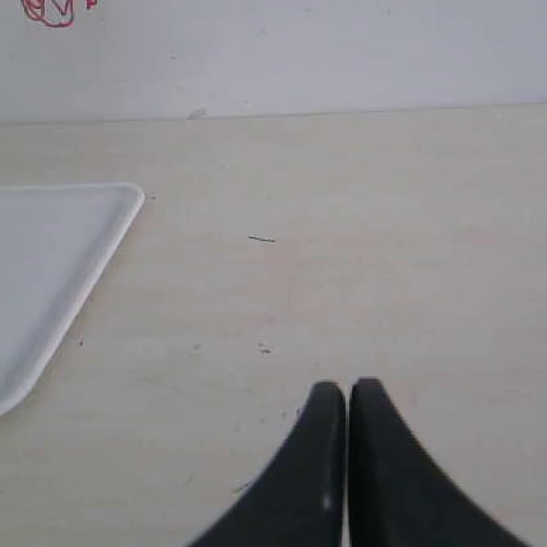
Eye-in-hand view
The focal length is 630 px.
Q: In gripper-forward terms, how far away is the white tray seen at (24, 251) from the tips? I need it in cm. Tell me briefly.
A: 36.0 cm.
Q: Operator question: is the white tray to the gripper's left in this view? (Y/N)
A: Y
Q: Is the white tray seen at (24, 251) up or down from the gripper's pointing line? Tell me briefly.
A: It's down in the gripper's frame.
